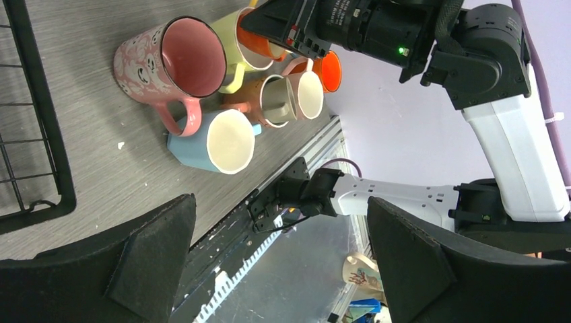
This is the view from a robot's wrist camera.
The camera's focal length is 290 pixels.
If a sheet were pulled sideways across the picture so it covered the pink mug located at (159, 83) before the cup, which side would it come from, right or left?
left
To tow the pink mug located at (159, 83) toward the nearer side edge of the picture, do you pull it left?
yes
In the OpenGL convention, where the camera looks down the negative z axis, which object has the more negative z value, the pink mug located at (159, 83) or the cup?
the cup
